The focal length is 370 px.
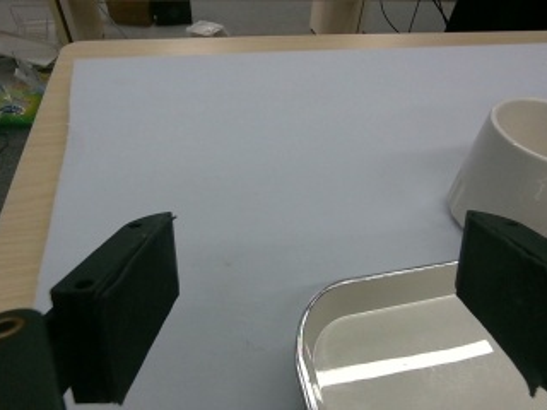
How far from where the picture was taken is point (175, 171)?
0.834 feet

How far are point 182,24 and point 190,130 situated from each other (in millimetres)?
2121

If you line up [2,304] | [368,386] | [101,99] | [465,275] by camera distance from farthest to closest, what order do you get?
[101,99], [2,304], [368,386], [465,275]

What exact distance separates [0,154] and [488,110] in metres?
1.444

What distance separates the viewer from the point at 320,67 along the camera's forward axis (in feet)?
1.212

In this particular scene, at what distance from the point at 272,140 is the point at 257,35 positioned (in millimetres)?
2029

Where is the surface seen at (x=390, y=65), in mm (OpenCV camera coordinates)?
(123, -146, 383)

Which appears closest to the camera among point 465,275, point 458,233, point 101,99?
point 465,275

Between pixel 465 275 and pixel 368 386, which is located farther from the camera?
pixel 368 386

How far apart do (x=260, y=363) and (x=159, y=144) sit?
0.175 m

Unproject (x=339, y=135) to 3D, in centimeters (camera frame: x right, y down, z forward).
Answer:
(5.2, -5.5, 29.2)

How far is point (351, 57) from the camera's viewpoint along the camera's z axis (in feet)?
1.280

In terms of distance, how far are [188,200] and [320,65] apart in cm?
22.0

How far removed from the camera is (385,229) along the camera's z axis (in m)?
0.227

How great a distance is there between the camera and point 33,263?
8.47 inches

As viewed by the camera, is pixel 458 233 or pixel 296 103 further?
pixel 296 103

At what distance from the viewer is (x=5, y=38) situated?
5.604 ft

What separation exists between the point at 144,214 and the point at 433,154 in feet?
0.700

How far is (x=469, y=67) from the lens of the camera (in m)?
0.392

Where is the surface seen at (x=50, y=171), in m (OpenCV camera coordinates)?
(-0.158, -0.024, 0.269)

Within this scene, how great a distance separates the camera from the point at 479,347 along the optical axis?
17.2 cm

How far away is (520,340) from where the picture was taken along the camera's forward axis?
7.7 cm

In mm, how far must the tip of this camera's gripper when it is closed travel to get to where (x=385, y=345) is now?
89

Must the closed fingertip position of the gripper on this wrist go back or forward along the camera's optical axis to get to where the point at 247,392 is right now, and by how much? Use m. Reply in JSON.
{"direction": "forward", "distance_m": 0.046}

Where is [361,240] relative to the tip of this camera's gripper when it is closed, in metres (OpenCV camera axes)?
(0.039, 0.013, 0.107)

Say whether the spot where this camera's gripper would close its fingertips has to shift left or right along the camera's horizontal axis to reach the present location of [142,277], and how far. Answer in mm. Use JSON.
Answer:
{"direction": "left", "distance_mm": 42}
